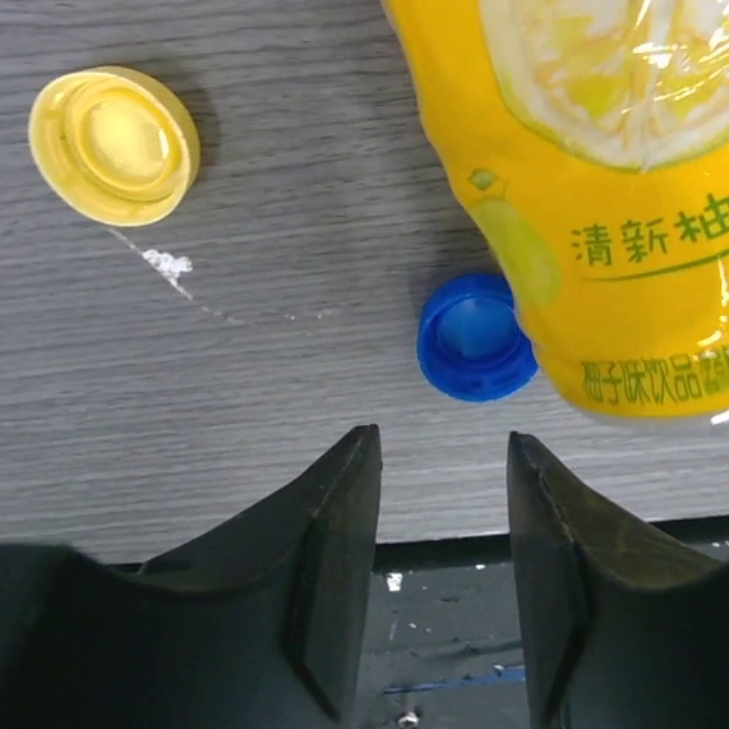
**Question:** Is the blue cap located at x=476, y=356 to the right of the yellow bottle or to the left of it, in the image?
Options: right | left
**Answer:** left

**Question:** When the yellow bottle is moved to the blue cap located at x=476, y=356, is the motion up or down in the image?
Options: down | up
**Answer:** down

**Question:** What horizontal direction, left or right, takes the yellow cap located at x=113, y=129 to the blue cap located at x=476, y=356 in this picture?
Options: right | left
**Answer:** right

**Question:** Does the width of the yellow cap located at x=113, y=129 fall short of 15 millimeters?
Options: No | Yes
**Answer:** No

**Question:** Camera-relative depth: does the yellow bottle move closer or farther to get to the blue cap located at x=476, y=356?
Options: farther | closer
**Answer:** farther

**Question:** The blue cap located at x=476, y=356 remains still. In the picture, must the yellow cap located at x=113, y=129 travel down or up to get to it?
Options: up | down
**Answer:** down

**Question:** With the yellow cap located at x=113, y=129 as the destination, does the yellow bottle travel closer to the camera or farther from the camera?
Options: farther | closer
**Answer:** farther

